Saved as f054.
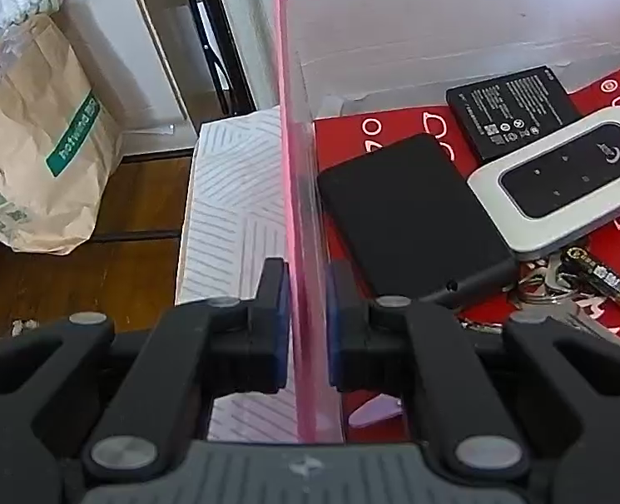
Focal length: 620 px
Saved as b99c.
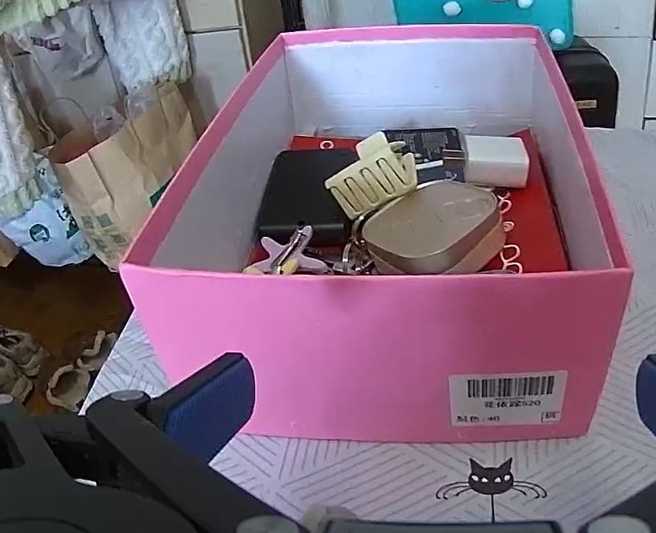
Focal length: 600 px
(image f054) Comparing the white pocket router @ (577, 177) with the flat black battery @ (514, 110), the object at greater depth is the flat black battery.
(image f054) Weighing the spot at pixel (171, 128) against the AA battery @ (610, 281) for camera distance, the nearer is the AA battery @ (610, 281).
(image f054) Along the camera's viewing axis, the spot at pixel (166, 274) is 114.6 centimetres out.
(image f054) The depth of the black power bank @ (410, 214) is 26.6 centimetres.
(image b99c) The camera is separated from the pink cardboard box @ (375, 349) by 23.9 centimetres.
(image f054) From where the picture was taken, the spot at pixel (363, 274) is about 25.5 centimetres away.
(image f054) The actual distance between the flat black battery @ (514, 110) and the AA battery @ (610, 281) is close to 11.3 centimetres.
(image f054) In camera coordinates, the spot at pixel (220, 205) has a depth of 32.0 centimetres.
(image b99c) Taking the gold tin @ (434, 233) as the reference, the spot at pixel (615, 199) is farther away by 7.7 centimetres.
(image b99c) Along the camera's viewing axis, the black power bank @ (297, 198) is 41.4 centimetres out.
